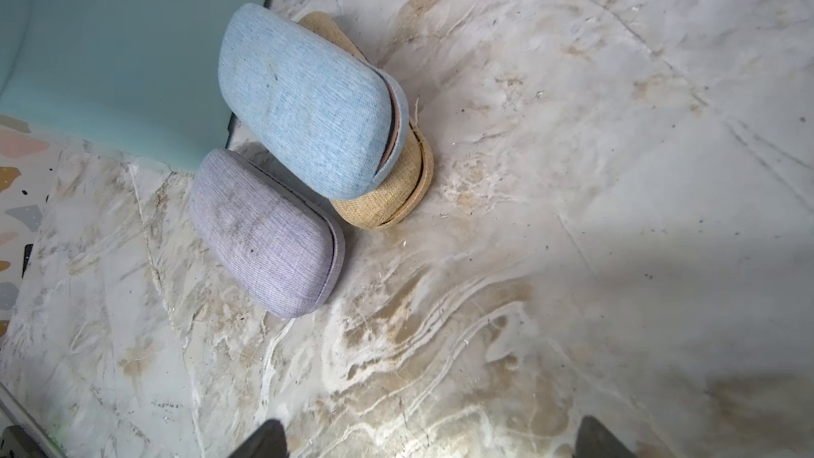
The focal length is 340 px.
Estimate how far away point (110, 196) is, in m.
0.390
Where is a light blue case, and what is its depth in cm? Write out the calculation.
Location: (304, 94)
Endpoints: (276, 157), (337, 47)
Size in the image = √((337 − 276)² + (157 − 47)²) = 126 px
Actual size ≈ 5.9 cm
Depth = focal length × actual size / size in the image = 340 × 5.9 / 126 = 15.9 cm
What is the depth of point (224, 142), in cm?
29.4
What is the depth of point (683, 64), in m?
0.146
